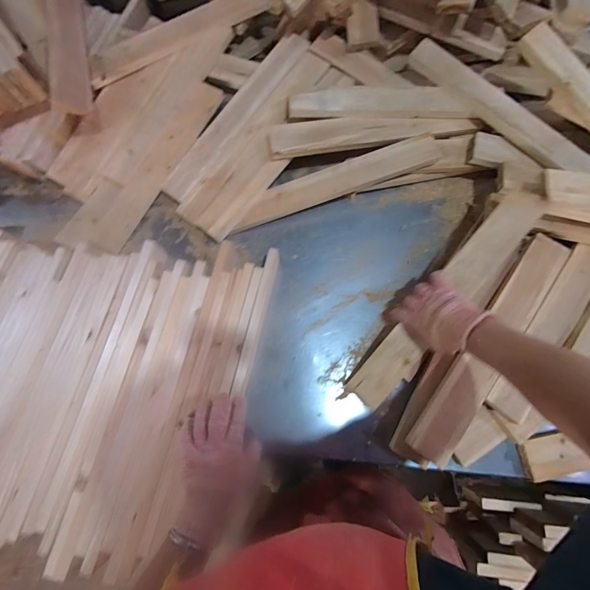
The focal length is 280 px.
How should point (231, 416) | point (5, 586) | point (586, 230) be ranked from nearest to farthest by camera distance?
point (231, 416) → point (586, 230) → point (5, 586)

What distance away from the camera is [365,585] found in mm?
199

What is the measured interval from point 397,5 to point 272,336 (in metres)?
0.83

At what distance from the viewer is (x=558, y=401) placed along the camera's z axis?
0.953 feet

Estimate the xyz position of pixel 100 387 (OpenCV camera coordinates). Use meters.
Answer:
(-0.351, 0.166, 0.507)

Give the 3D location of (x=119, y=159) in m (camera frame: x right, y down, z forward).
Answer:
(-0.420, -0.324, 0.672)

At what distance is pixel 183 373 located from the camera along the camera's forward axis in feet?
1.67

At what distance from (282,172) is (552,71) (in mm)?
604

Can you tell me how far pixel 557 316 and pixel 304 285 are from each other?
49.7 cm

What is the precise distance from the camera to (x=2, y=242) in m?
0.59

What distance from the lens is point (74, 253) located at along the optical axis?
0.57 metres

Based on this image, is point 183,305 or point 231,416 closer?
point 231,416

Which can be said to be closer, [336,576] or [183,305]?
[336,576]

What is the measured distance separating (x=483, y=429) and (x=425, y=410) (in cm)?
11.7

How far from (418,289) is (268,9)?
0.84 meters

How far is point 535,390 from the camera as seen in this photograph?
31.6cm

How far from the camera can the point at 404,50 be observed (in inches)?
28.57

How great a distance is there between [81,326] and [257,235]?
1.295ft

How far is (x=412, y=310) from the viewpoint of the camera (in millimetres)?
518

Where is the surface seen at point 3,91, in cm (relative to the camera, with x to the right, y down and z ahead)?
(-60.4, -42.2, 58.3)

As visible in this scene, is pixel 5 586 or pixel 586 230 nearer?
pixel 586 230

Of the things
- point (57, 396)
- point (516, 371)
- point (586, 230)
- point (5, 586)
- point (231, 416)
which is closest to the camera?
point (516, 371)

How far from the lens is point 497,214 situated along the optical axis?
54.2 cm
